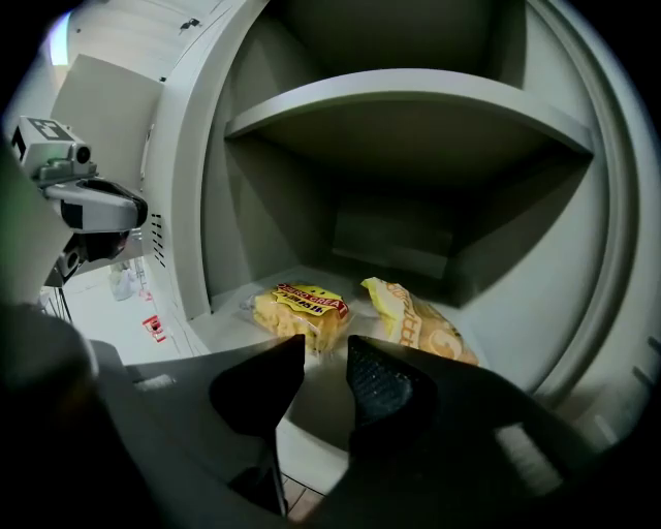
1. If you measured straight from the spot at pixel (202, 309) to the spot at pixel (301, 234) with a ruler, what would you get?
That's roughly 8.7 inches.
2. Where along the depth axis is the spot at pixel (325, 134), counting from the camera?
5.5 inches or so.
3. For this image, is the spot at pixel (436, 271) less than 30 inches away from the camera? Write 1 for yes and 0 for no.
1
